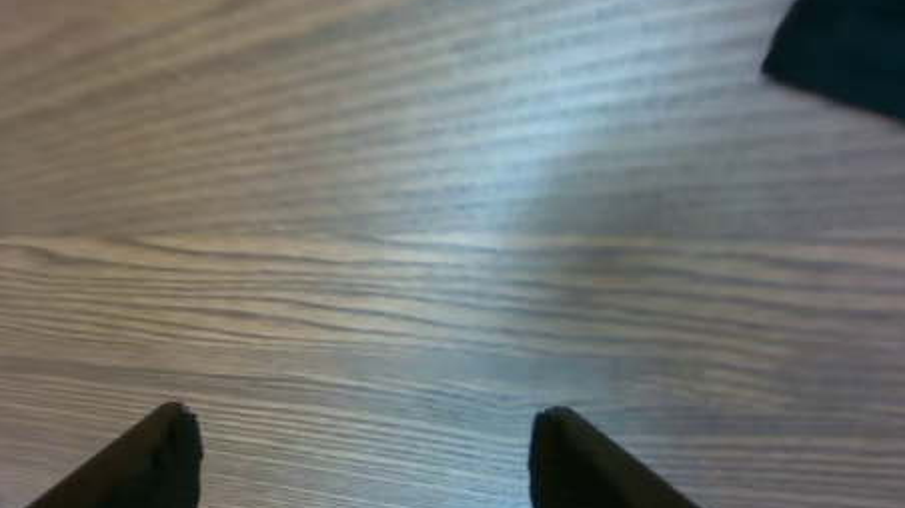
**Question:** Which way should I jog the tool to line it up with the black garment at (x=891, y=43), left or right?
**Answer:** right

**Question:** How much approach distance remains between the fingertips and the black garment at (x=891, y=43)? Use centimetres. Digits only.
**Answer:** 16.1

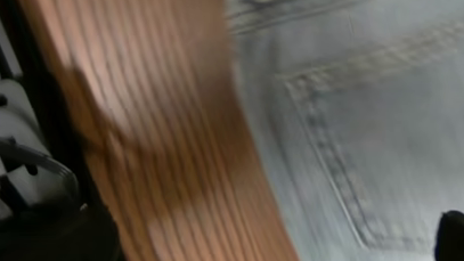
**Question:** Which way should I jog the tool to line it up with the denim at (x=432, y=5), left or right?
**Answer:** right

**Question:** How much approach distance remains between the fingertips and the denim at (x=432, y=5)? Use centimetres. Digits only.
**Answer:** 12.2

